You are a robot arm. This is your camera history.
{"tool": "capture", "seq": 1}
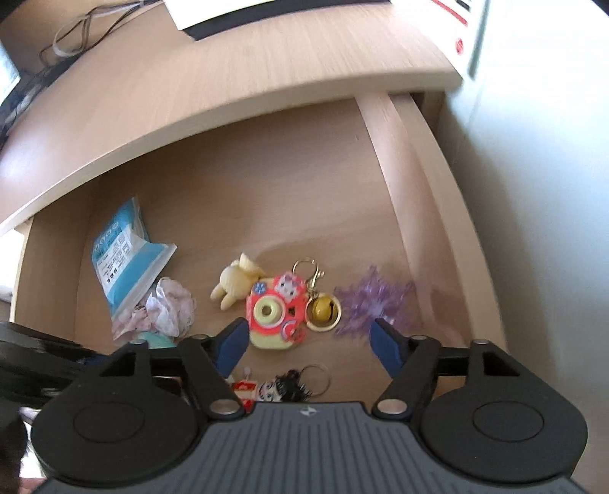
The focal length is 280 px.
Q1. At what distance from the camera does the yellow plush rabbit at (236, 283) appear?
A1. Its depth is about 22.8 cm.

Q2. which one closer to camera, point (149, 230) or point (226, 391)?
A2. Point (226, 391) is nearer the lens.

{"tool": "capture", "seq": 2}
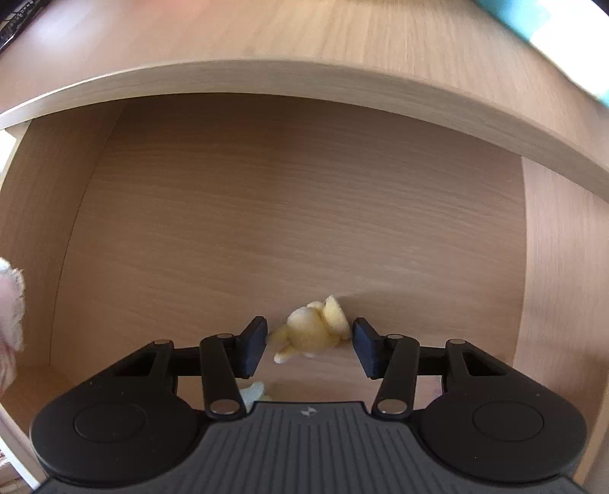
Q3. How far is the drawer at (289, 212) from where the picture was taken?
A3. 16.9 cm.

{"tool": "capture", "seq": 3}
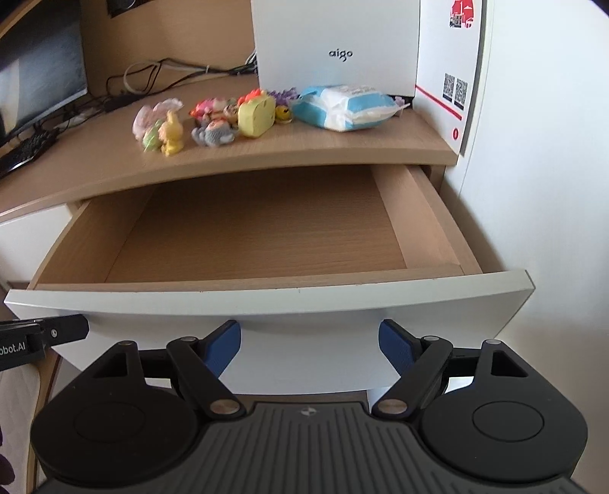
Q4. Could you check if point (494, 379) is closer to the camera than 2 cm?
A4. nope

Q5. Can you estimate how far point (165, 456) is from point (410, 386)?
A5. approx 5.9 cm

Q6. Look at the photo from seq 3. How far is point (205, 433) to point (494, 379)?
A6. Best guess: 7.2 cm.

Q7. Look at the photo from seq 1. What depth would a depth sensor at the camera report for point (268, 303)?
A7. About 21.6 cm from the camera.

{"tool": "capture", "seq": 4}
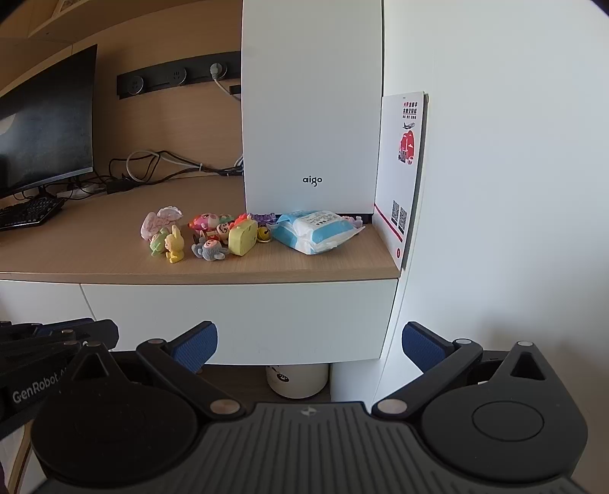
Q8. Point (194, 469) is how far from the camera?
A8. Somewhere near 3.8 cm.

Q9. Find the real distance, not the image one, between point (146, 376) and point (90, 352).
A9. approx 2.2 cm

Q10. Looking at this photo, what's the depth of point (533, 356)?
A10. That's 7.0 cm.

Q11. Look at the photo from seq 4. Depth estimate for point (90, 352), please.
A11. Looks like 6.8 cm.

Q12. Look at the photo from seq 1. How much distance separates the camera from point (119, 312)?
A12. Approximately 22.8 cm.

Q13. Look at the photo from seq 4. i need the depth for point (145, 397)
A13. Looks like 5.4 cm.

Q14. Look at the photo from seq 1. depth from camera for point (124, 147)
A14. Maybe 17.7 cm.

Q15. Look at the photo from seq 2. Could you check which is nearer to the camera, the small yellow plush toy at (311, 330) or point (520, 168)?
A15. That's the small yellow plush toy at (311, 330).

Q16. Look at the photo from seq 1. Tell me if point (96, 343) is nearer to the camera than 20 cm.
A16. nope

